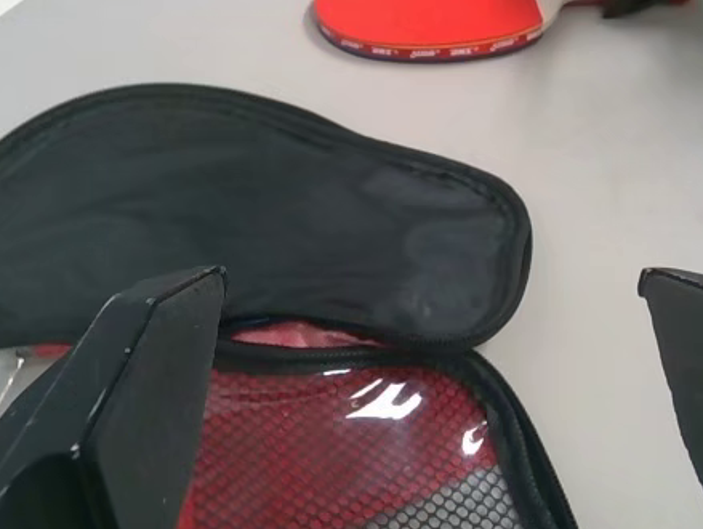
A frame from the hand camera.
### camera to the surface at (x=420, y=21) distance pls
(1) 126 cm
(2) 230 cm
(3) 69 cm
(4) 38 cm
(4) 38 cm

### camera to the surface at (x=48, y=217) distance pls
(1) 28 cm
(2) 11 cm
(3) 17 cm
(1) 28 cm

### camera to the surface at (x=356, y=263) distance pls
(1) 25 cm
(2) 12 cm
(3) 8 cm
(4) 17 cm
(1) 25 cm

